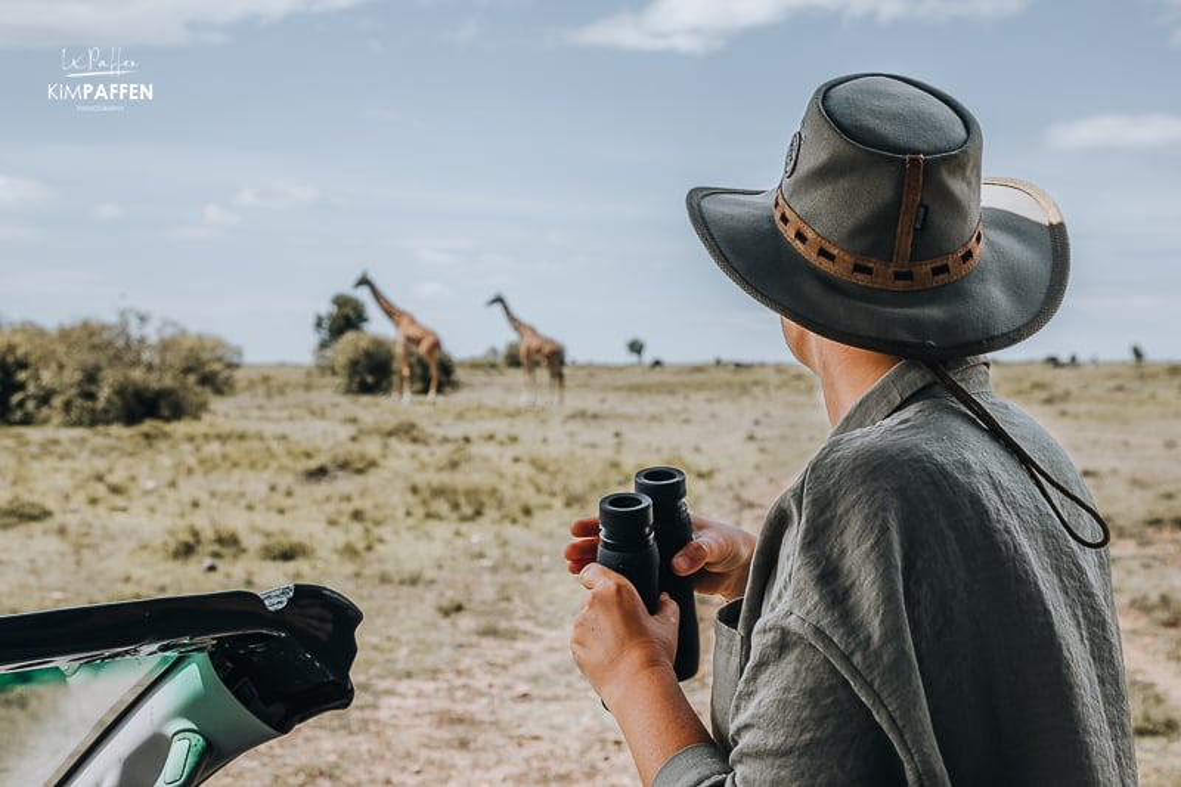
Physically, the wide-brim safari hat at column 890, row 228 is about 1.1 feet in length.
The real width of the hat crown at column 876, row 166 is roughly 0.5 feet.
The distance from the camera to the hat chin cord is 4.5 feet.
